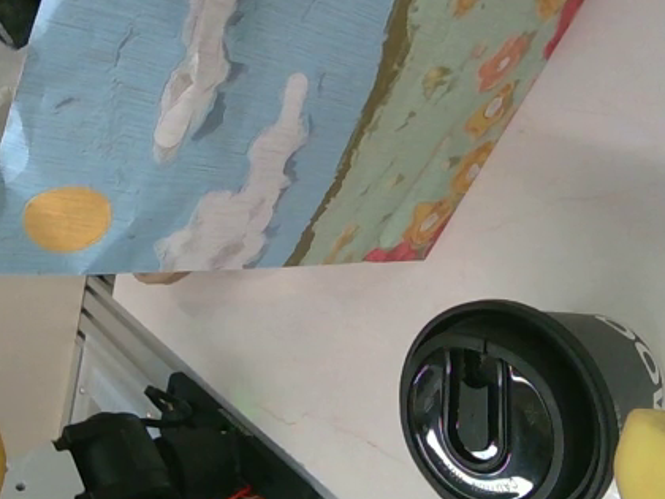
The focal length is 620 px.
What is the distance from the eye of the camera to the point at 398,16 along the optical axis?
241 mm

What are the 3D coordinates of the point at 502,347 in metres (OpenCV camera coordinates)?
(0.061, 0.035, 0.230)

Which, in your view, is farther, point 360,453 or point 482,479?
point 360,453

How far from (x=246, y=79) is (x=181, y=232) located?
70 mm

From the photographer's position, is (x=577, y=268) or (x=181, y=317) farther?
(x=181, y=317)

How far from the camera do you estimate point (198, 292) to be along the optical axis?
579mm

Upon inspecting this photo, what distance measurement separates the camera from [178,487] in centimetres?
46.6

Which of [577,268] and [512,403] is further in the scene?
[577,268]

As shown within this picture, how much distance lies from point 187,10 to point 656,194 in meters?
0.240

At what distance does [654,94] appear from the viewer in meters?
0.308

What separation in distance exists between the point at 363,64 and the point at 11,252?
15.0 centimetres

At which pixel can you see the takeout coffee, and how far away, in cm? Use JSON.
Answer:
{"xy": [512, 417], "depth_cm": 23.0}

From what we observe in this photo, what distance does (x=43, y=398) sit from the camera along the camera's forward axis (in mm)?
749

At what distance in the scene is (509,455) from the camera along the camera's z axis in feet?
0.756

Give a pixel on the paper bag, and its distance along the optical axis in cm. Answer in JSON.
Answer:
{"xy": [274, 43], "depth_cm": 21.8}

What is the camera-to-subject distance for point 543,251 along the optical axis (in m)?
0.349

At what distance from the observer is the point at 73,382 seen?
0.756 m

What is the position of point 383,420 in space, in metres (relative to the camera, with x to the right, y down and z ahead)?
(0.034, 0.115, 0.428)

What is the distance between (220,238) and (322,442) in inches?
9.95
